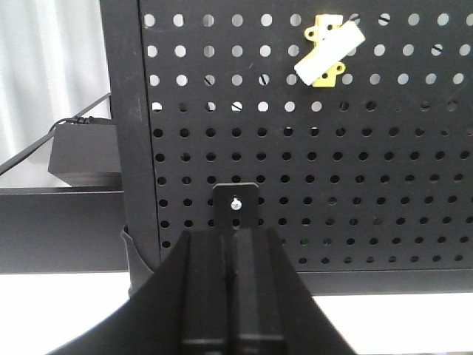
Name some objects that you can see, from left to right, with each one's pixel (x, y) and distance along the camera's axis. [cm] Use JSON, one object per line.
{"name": "black box", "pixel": [82, 154], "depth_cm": 27.9}
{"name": "black metal bracket", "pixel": [140, 271], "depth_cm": 25.6}
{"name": "yellow plastic clip", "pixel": [325, 23], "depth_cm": 19.2}
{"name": "white plastic piece", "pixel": [339, 42], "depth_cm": 18.7}
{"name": "black perforated metal panel", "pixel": [372, 171], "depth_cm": 23.1}

